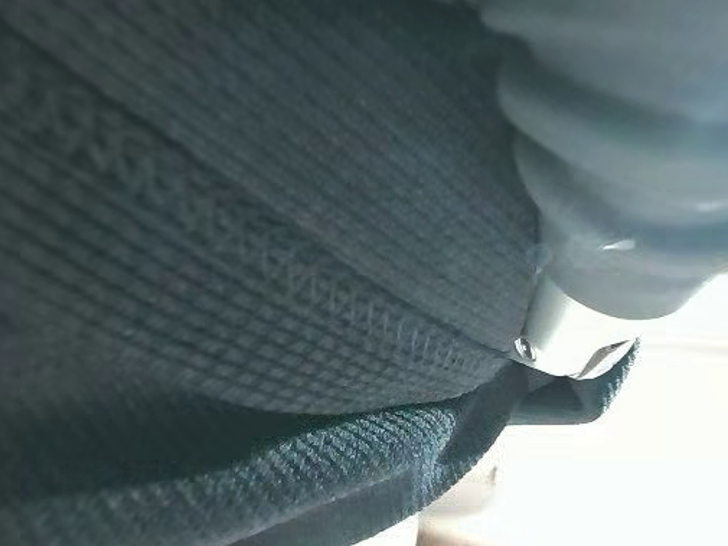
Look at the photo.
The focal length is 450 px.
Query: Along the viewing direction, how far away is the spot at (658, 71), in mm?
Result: 52 millimeters.
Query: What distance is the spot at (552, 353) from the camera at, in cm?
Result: 8.4 centimeters.
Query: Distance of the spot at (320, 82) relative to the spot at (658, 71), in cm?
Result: 4.3 centimeters.
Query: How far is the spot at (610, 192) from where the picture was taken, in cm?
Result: 6.3 centimeters.
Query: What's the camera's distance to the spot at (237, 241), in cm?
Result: 6.5 centimeters.
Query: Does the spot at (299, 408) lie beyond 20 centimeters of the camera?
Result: No.
